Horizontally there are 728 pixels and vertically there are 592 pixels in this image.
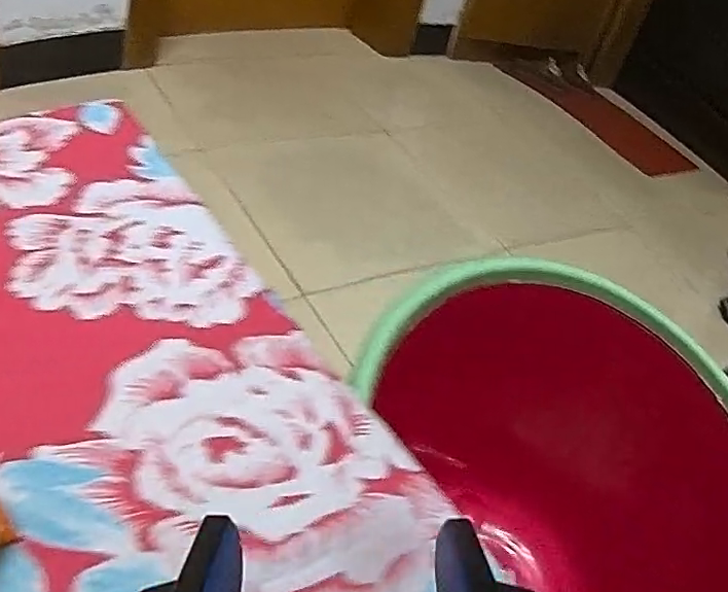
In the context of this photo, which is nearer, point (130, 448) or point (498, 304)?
point (130, 448)

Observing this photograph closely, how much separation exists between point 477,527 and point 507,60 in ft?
7.313

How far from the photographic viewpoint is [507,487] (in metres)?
0.493

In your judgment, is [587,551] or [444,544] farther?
[587,551]

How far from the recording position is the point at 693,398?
352 mm

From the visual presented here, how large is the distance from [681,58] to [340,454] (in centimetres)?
266.0

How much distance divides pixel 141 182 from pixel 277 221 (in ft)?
3.098

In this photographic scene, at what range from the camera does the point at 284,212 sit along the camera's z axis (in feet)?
4.178

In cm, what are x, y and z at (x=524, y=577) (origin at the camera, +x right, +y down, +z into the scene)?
(13.4, 22.7, 47.0)

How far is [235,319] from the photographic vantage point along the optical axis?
10.00 inches

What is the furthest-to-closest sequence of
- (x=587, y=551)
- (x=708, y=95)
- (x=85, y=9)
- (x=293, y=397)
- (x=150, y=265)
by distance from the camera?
(x=708, y=95)
(x=85, y=9)
(x=587, y=551)
(x=150, y=265)
(x=293, y=397)

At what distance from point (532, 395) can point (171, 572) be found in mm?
307

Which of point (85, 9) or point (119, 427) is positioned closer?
point (119, 427)

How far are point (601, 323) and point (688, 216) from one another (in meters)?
1.714

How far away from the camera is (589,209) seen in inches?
64.28

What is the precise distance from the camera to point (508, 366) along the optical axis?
40.4 cm

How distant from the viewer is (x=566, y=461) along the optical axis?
0.449 meters

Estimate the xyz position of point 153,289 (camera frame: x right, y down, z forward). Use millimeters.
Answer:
(-88, -4, 256)

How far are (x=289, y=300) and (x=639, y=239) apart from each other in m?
1.019

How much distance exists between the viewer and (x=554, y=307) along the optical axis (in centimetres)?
37.6

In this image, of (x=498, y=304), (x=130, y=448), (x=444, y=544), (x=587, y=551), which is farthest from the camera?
(x=587, y=551)

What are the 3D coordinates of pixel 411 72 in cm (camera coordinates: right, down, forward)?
(16.1, -75.0, 202.6)

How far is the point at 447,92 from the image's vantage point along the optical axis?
1966 mm
